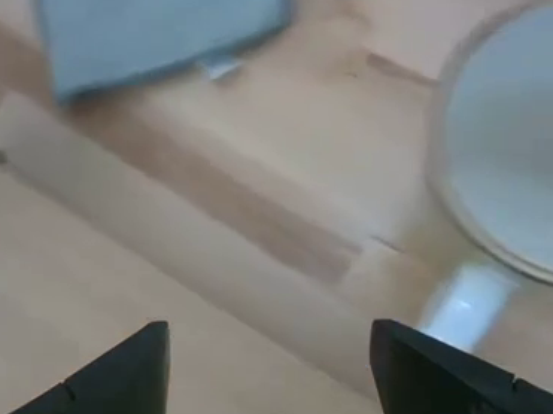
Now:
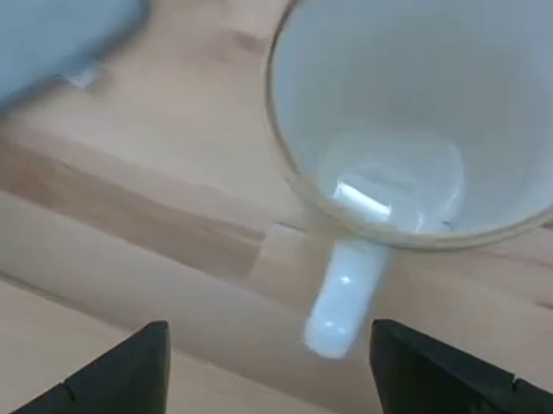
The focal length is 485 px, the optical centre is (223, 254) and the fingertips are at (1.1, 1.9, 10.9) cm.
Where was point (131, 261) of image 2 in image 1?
[229, 246]
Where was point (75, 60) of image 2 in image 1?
[213, 52]
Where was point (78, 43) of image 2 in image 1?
[226, 38]
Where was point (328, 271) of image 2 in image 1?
[441, 293]
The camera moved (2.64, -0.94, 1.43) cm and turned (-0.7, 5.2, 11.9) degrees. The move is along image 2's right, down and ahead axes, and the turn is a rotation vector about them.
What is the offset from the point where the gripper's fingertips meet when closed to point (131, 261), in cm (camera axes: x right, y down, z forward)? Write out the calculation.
Match in image 1: (229, 246)
Lens distortion: small
Without the rotation = (229, 246) rotated by (0.7, -5.2, -11.9) degrees = (183, 244)
Shift in x = 183 − 131 = 52 px
Pixels from centre = 183 − 223 = -40 px
Depth = (focal length × move right − pixels from centre × move ahead) ÷ shift = (485 × 2.64 − (-40) × 1.43) ÷ 52 = (1280.4 − (-57.2)) ÷ 52 = 1337.6 ÷ 52 = 25.7 cm
Right of the camera = (x − centre x) × depth ÷ focal length = (131 − 223) × 25.7 ÷ 485 = -4.9 cm
Down from the camera = (y − centre y) × depth ÷ focal length = (261 − 254) × 25.7 ÷ 485 = 0.4 cm
Offset = (right, down, depth) − fingertips = (-4.9, 0.4, 25.7) − (1.1, 1.9, 10.9) = (-6.0, -1.5, 14.8) cm
Between the fingers? no
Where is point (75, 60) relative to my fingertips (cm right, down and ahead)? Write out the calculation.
Match in image 1: (213, 52)
Lens distortion: small
Without the rotation = (213, 52) rotated by (0.7, -5.2, -11.9) degrees = (126, 54)
Shift in x = 126 − 75 = 51 px
Pixels from centre = 126 − 223 = -97 px
Depth = (focal length × move right − pixels from centre × move ahead) ÷ shift = (485 × 2.64 − (-97) × 1.43) ÷ 51 = (1280.4 − (-138.71)) ÷ 51 = 1419.11 ÷ 51 = 27.8 cm
Right of the camera = (x − centre x) × depth ÷ focal length = (75 − 223) × 27.8 ÷ 485 = -8.5 cm
Down from the camera = (y − centre y) × depth ÷ focal length = (60 − 254) × 27.8 ÷ 485 = -11.1 cm
Offset = (right, down, depth) − fingertips = (-8.5, -11.1, 27.8) − (1.1, 1.9, 10.9) = (-9.6, -13.0, 16.9) cm
Between the fingers? no
